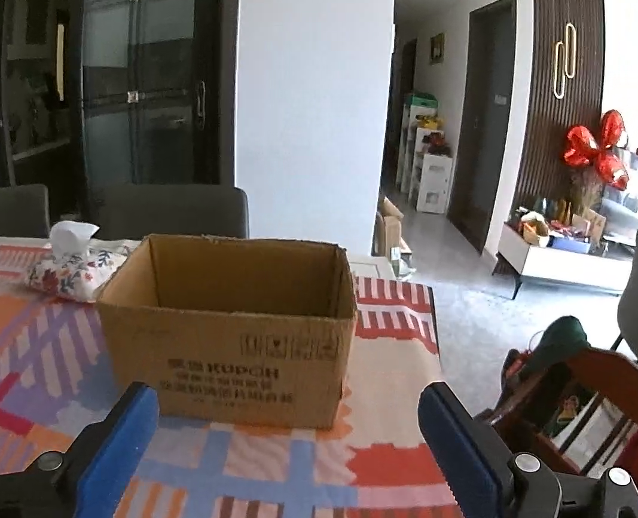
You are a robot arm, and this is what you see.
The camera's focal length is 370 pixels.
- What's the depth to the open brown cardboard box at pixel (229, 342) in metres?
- ~0.298 meters
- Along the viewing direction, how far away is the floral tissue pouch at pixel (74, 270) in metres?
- ~0.510 meters
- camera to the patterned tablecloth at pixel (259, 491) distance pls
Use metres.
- ~0.286 meters
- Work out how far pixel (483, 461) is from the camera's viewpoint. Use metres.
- ~0.073 meters
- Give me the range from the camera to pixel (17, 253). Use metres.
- ~0.645 meters
